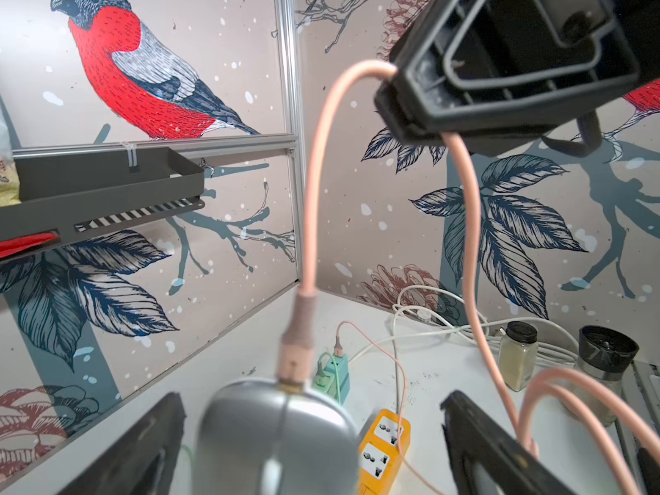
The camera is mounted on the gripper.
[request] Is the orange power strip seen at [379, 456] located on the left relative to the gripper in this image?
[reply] no
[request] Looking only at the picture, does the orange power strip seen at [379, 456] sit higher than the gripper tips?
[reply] No.
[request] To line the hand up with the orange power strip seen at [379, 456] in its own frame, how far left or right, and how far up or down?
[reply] 0.091 m to the right, then 0.325 m down.
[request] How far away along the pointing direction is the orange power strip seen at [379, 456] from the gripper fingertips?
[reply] Approximately 0.158 m.
